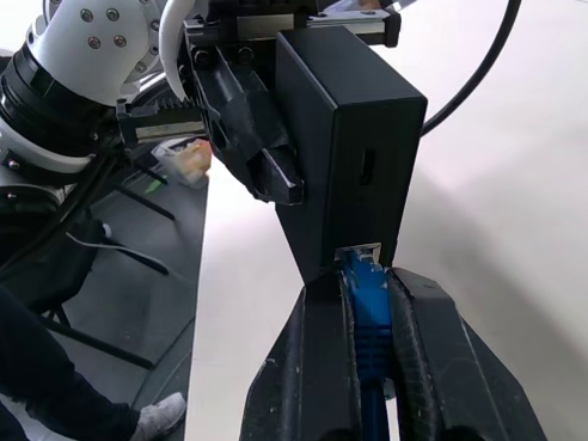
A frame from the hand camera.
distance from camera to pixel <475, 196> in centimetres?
~28 centimetres
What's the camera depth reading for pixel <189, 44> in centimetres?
~14 centimetres
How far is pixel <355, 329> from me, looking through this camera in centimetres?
~8 centimetres
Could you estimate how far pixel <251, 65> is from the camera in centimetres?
~14 centimetres
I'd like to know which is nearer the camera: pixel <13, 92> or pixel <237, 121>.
Pixel <237, 121>
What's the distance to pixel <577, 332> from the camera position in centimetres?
~19 centimetres
